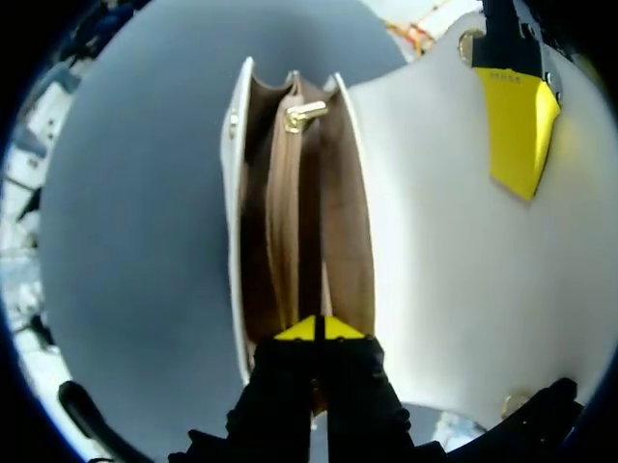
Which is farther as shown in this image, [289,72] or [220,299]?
[289,72]

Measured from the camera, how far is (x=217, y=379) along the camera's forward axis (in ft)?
0.52

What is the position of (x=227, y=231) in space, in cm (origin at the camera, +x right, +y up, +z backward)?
(-8.3, 0.8, -17.4)

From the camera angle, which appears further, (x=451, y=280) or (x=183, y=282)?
(x=451, y=280)

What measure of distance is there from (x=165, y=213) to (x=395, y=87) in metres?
0.40

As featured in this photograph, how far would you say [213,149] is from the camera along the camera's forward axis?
0.17m

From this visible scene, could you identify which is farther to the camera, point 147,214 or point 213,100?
point 213,100

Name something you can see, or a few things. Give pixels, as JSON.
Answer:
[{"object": "tan divider", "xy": [285, 213]}]

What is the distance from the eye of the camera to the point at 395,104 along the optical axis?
0.27 meters

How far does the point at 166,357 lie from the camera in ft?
0.45

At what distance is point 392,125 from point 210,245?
11.53 inches

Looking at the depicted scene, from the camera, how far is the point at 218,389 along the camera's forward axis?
0.16m

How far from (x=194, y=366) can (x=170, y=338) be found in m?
0.04

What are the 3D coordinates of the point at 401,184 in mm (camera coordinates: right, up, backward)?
(119, 81, -276)

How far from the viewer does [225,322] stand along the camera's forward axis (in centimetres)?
16.8

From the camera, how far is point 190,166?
0.16 metres

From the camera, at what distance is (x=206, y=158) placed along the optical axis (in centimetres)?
16.5

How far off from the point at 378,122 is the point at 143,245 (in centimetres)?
32.8
